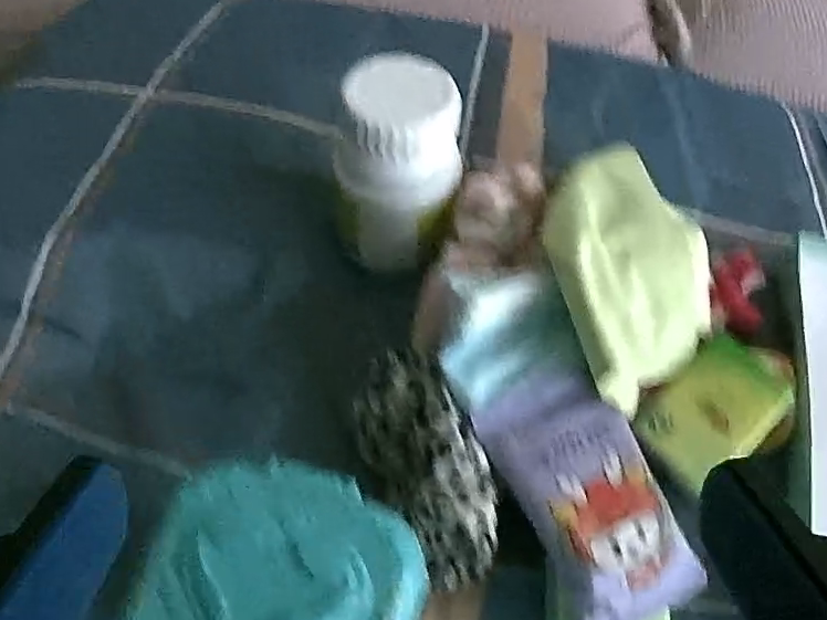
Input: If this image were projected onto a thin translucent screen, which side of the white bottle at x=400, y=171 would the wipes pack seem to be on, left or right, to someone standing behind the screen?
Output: left
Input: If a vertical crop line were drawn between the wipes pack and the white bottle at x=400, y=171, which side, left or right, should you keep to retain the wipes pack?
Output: right
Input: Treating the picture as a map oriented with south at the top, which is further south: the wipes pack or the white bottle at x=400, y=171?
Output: the white bottle
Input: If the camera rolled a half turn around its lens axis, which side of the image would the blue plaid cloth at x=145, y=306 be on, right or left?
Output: right
